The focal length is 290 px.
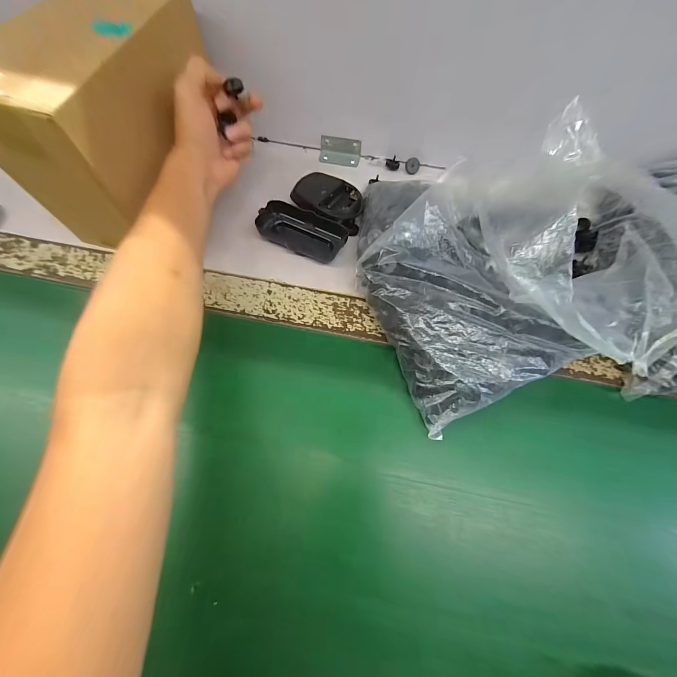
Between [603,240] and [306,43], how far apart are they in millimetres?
548

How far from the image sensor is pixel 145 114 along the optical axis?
0.914 feet

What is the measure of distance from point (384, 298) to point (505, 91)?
0.449 meters

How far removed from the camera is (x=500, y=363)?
27.1cm

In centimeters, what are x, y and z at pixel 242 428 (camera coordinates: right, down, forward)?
(-11.2, 10.5, 34.0)

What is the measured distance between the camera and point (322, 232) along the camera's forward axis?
36.8 cm

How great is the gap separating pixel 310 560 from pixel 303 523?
3.7 centimetres

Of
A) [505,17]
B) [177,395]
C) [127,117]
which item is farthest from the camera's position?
[505,17]

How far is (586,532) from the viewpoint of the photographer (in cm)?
45.9

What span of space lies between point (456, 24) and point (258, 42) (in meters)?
0.320

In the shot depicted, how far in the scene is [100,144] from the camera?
0.245 meters

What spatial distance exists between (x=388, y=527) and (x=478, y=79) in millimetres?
687

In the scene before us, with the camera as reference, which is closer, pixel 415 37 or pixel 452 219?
pixel 452 219

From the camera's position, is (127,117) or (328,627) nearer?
(127,117)

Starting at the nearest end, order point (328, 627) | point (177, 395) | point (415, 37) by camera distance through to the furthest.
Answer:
point (177, 395)
point (328, 627)
point (415, 37)

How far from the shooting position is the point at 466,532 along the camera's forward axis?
0.307 metres

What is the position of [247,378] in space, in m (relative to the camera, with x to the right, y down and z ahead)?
(-0.108, 0.047, 0.345)

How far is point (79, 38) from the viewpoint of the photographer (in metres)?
0.297

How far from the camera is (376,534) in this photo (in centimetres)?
34.4

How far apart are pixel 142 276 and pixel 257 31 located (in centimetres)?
49.8

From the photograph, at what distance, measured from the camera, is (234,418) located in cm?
33.6

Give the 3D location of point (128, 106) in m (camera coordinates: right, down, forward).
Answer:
(-0.188, -0.208, 0.261)
